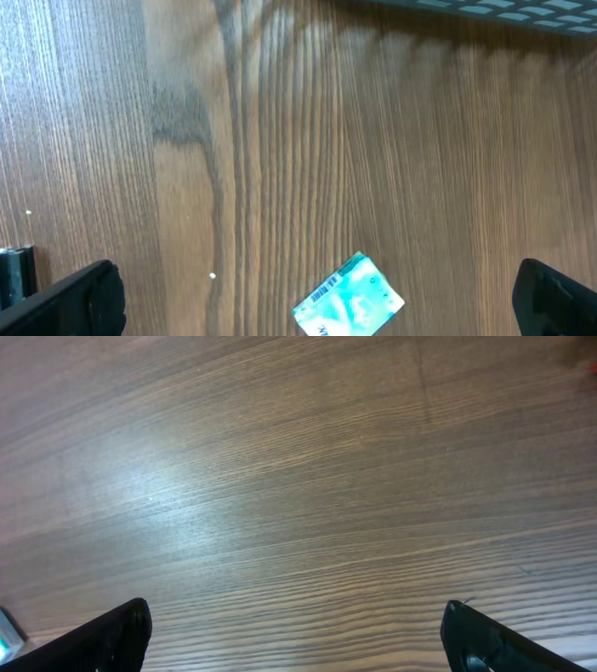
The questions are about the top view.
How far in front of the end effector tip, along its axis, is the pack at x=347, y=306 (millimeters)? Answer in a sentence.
In the gripper's forward direction, the gap from the tips to the pack at x=347, y=306 measures 149 millimeters.

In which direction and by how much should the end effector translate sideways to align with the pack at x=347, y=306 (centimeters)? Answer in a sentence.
For the fingers to line up with the pack at x=347, y=306, the hand should shift 2.3 centimeters to the right.

